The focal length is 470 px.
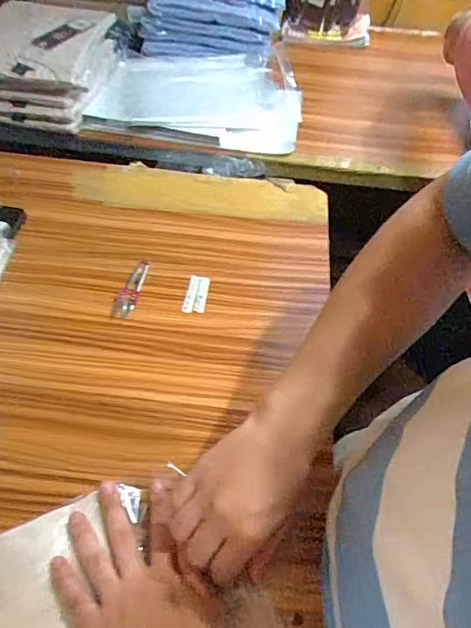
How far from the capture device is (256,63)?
0.937m

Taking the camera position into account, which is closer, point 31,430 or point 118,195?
point 31,430

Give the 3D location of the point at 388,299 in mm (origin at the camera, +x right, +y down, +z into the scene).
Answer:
(131, -12, 408)

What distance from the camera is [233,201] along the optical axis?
743mm

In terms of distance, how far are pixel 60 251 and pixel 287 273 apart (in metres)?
0.322

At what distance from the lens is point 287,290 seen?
0.650m

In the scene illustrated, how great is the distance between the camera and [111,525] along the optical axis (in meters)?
0.423

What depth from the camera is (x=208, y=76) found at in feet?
2.975

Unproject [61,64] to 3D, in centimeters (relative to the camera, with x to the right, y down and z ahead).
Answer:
(-28.1, -40.3, 76.3)

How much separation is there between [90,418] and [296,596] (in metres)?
0.268

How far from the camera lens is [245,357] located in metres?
0.573

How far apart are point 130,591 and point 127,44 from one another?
0.939 m

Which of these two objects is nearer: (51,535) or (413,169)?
(51,535)

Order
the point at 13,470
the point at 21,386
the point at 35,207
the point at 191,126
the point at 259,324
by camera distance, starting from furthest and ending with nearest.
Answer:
the point at 191,126 → the point at 35,207 → the point at 259,324 → the point at 21,386 → the point at 13,470

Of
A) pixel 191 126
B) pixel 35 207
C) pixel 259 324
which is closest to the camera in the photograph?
pixel 259 324

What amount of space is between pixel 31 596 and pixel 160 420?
0.196 meters

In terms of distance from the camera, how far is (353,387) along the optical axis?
406 millimetres

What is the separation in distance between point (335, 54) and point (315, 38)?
7.1cm

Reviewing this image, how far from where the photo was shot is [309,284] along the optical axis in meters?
0.658

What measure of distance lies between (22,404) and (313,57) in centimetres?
98.8

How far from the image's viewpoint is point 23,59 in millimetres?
757

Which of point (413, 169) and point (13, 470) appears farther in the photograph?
point (413, 169)

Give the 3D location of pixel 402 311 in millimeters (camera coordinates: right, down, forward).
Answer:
(143, -2, 410)
